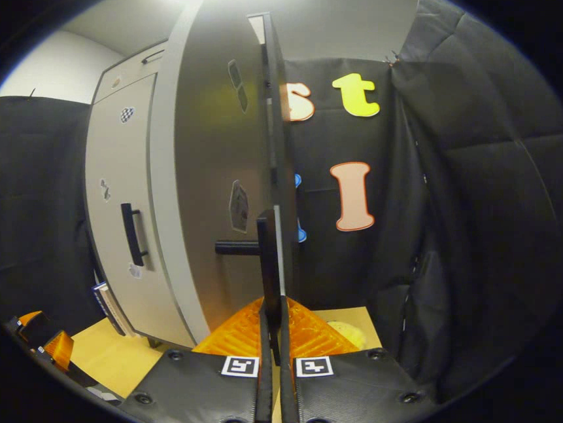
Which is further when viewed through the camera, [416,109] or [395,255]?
[395,255]

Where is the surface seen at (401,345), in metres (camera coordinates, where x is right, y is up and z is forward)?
(0.619, -0.773, 0.728)

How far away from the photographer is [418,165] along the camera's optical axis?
0.742 m

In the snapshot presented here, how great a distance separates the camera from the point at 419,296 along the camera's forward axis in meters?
0.731

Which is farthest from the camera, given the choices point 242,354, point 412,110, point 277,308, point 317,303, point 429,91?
point 317,303

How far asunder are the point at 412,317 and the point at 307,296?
0.548 meters

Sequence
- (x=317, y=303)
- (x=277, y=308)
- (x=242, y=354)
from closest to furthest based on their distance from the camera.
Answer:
(x=242, y=354)
(x=277, y=308)
(x=317, y=303)

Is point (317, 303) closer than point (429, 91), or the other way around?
point (429, 91)

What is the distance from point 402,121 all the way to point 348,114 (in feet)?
0.855

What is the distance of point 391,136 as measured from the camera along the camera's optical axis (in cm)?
80.1

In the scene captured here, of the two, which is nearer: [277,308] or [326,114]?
[277,308]

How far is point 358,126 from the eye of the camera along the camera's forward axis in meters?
0.824

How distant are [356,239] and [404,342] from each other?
26.82 inches

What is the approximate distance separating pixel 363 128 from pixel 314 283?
84.0 centimetres

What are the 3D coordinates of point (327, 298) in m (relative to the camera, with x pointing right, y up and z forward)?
(0.228, -0.487, 0.934)

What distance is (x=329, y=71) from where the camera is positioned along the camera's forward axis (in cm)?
80.8

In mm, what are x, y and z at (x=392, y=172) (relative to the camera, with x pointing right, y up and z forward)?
(491, 194, 822)

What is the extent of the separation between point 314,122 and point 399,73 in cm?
52.6

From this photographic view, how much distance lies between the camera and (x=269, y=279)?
0.082m

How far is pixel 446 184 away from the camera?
54.9 centimetres

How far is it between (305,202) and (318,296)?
0.524 meters

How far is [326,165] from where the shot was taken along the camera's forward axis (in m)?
0.865

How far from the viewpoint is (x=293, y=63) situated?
0.828m
